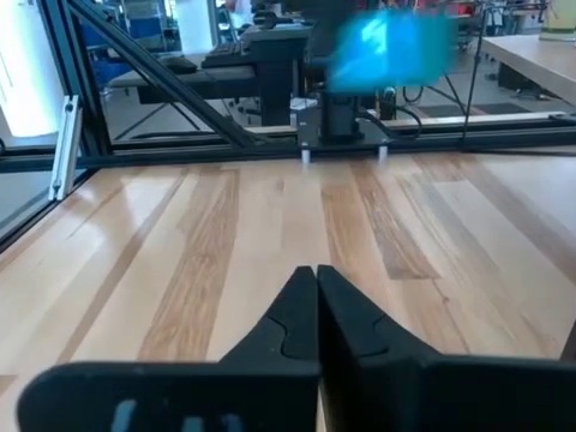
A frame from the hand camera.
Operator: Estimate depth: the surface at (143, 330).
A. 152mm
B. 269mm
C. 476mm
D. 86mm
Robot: B
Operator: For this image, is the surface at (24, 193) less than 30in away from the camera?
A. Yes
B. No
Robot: A
